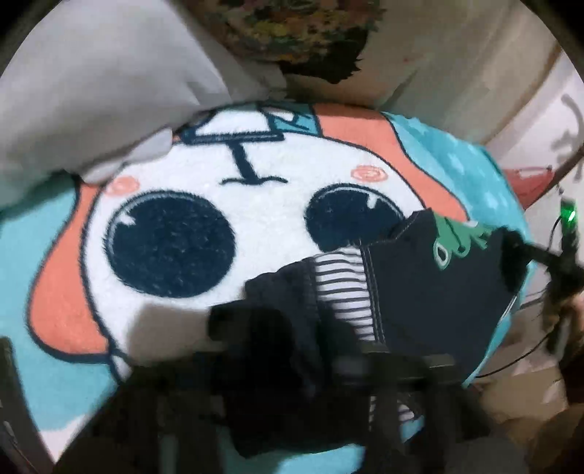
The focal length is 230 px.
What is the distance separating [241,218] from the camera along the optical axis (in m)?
0.163

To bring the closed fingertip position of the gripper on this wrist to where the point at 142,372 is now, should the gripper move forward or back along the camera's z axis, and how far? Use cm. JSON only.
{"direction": "back", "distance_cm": 7.4}

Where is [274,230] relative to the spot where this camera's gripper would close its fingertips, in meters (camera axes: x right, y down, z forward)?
(-0.011, -0.044, 0.034)

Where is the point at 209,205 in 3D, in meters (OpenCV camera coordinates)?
(-0.062, -0.029, 0.161)

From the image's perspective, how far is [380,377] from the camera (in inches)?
2.40

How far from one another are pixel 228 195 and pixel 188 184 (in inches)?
1.42

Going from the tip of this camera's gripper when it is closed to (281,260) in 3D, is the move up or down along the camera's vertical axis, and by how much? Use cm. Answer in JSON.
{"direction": "up", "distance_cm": 2.3}

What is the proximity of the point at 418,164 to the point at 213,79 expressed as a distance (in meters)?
0.271

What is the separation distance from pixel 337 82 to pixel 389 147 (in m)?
0.106

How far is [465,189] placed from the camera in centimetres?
28.2

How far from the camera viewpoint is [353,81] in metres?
0.213

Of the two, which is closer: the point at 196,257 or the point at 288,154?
the point at 196,257

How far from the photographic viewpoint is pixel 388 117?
0.293 m

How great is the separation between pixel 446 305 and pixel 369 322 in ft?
0.317

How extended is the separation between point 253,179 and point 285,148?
51 millimetres

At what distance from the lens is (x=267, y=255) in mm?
155

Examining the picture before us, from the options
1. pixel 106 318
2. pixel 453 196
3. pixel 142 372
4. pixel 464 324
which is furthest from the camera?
pixel 453 196

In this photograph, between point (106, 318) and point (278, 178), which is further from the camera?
point (278, 178)

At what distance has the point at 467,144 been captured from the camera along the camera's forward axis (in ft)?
1.343

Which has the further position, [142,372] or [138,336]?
[138,336]

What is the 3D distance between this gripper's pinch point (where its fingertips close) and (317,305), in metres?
0.019

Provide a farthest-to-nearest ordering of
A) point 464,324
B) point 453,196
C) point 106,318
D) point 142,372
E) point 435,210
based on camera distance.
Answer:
point 453,196
point 435,210
point 464,324
point 106,318
point 142,372

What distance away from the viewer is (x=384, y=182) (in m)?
0.217

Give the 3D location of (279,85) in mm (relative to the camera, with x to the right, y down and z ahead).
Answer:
(-13, -188, 218)

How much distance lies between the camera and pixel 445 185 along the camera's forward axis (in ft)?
0.862

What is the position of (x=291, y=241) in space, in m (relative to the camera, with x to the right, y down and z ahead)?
(0.001, -0.001, 0.164)

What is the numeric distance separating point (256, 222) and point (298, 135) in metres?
0.113
